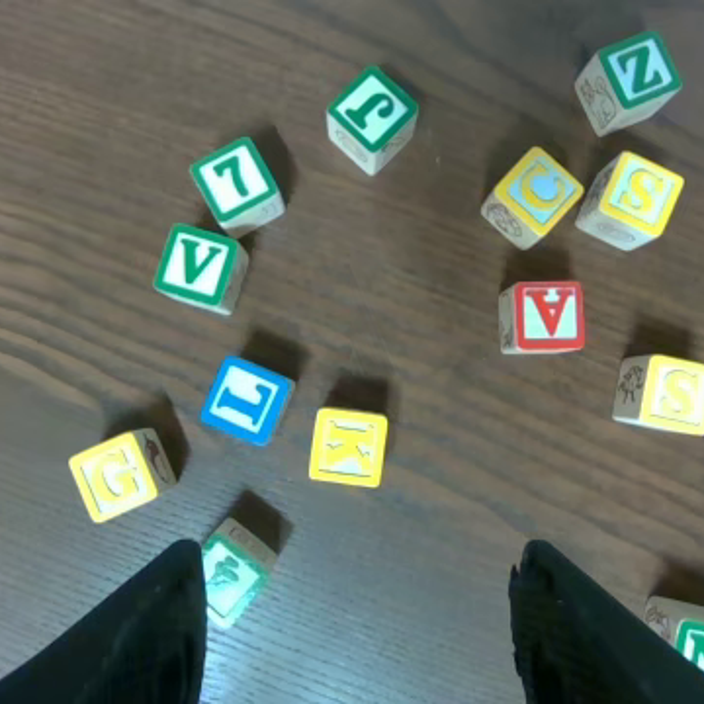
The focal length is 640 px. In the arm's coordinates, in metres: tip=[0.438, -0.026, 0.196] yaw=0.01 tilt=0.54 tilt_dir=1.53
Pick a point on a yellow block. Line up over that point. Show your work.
Yellow block: pixel (352, 431)
Where the gripper would land: (340, 470)
Error right in the picture ~ 0.005 m
Error up in the picture ~ 0.016 m
Picture right, in the arm's axes = (cos(yaw), sin(yaw)) = (cos(0.01), sin(0.01)) = (1.000, 0.010)
Picture up, in the arm's axes = (-sin(yaw), cos(yaw)) = (-0.010, 1.000)
Move = error right * picture right + error up * picture up = 0.005 * (1.000, 0.010) + 0.016 * (-0.010, 1.000) = (0.005, 0.016) m
Goal = tip + move = (0.438, -0.026) + (0.005, 0.016) = (0.443, -0.010) m
Length of the move = sqrt(0.005**2 + 0.016**2) = 0.017 m
Lined up before moving (within 0.02 m)? 0.017 < 0.02, so yes
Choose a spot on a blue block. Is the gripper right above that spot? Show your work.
Blue block: pixel (247, 399)
Where the gripper would land: (340, 470)
Error right in the picture ~ -0.040 m
Error up in the picture ~ 0.028 m
Picture right, in the arm's axes = (cos(yaw), sin(yaw)) = (cos(0.01), sin(0.01)) = (1.000, 0.010)
Picture up, in the arm's axes = (-sin(yaw), cos(yaw)) = (-0.010, 1.000)
Move = error right * picture right + error up * picture up = -0.040 * (1.000, 0.010) + 0.028 * (-0.010, 1.000) = (-0.040, 0.028) m
Goal = tip + move = (0.438, -0.026) + (-0.040, 0.028) = (0.398, 0.002) m
Length of the move = sqrt((-0.040)**2 + 0.028**2) = 0.049 m
Lined up (within 0.02 m)? 0.049 >= 0.02, so no
